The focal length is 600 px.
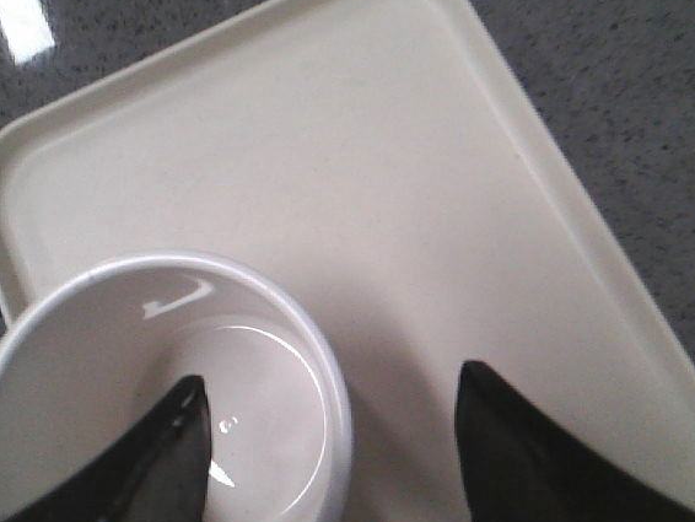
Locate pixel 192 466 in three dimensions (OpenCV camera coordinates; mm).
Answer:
(-25, 33, 98)

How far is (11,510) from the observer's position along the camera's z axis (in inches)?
5.86

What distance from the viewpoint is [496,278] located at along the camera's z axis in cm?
24.2

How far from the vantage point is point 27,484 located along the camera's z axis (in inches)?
6.14

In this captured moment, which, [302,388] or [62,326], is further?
[302,388]

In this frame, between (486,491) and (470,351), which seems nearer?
(486,491)

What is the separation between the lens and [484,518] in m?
0.103

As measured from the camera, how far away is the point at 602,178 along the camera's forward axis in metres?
0.251

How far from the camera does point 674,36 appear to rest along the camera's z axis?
0.871 feet

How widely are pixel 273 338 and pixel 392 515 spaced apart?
7.8 cm

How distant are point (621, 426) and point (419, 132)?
138mm

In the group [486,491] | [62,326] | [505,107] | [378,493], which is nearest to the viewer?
[486,491]

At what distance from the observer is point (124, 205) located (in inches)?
9.88

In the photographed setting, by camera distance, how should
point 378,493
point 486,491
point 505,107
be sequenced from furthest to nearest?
point 505,107 > point 378,493 > point 486,491

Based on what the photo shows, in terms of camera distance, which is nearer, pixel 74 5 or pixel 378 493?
pixel 378 493

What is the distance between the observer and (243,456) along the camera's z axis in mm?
229

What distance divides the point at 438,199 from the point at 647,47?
114 mm

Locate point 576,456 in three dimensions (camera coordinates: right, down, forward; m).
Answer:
(0.030, 0.026, 0.082)

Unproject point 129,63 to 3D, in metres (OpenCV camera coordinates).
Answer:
(-0.097, -0.088, 0.266)

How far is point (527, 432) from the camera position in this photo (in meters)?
0.088

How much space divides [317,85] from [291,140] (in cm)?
2.8

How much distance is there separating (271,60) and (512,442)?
0.218 meters

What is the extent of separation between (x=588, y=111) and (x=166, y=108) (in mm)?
180
